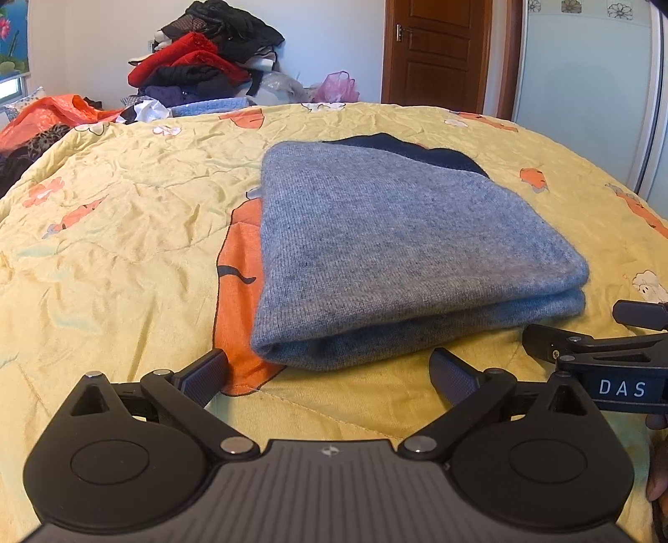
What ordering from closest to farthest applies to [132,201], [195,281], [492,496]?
[492,496], [195,281], [132,201]

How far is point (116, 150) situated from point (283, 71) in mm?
1971

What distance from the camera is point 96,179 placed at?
348 mm

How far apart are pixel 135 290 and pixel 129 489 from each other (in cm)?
17.3

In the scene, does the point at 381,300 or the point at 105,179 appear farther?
the point at 105,179

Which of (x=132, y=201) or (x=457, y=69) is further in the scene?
(x=457, y=69)

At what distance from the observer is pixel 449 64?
1.909 metres

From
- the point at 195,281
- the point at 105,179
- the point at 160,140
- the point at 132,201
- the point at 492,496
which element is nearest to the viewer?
the point at 492,496

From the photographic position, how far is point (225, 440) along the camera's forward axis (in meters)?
0.061

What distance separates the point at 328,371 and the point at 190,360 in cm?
7.1

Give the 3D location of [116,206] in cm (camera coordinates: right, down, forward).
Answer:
(-22.5, -7.5, 26.8)

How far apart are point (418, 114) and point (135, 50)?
240.8 cm

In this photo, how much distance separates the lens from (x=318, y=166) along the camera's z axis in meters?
0.221

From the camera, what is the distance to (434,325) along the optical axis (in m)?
0.149

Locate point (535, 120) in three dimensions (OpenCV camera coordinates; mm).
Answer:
(919, -701, 1028)

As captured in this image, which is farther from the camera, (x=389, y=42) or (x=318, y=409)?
(x=389, y=42)

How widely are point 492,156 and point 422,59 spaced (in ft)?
7.009

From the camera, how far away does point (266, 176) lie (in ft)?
0.744

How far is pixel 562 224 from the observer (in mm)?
258

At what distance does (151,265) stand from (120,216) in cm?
10.4

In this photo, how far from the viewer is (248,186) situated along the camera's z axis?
0.972 ft

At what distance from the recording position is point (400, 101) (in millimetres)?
2096

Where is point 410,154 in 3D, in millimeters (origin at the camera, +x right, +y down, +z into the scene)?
(79, -120, 280)
